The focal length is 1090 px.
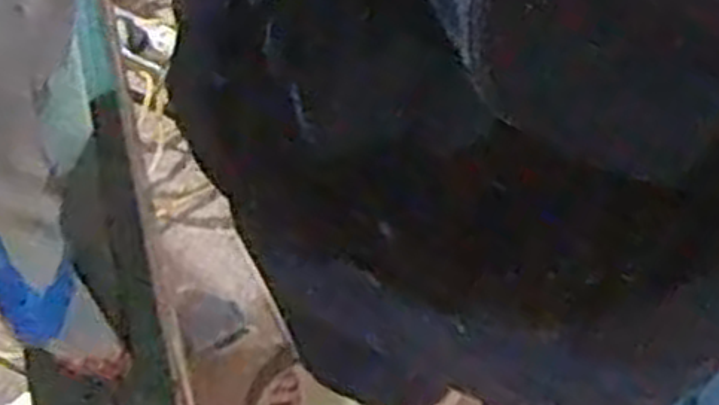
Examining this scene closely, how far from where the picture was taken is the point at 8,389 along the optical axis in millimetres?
1304

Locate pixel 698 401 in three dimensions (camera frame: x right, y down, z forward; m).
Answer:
(0.082, 0.048, 0.262)

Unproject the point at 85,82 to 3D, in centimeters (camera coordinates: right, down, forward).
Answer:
(-8.3, -3.6, 32.8)

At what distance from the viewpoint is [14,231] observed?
0.278m

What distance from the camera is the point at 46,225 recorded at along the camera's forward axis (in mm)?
282

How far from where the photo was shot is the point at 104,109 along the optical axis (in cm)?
33.2

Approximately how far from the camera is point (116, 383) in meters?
0.301

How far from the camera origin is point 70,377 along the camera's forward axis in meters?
0.300

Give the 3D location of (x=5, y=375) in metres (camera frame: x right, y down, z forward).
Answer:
(-0.417, 0.204, 1.301)

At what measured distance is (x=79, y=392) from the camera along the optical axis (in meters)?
0.299

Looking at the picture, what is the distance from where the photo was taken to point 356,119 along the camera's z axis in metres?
0.369

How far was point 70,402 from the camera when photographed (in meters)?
0.298
